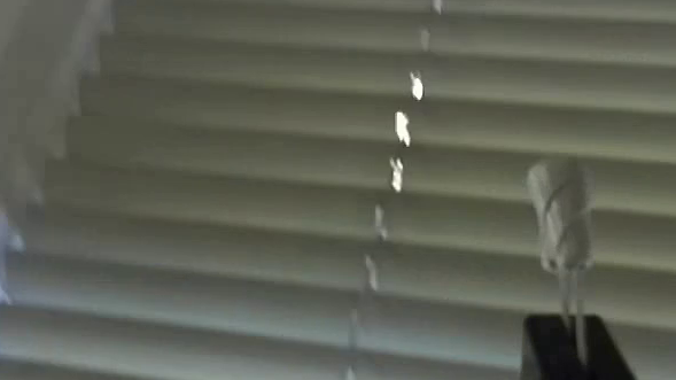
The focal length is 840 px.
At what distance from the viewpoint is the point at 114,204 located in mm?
369

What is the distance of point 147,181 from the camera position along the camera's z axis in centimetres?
37.2

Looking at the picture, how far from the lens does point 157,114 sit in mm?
393

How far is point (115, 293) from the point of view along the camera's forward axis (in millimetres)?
350

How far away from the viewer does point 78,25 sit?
40.1cm

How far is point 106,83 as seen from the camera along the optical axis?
40.6 centimetres
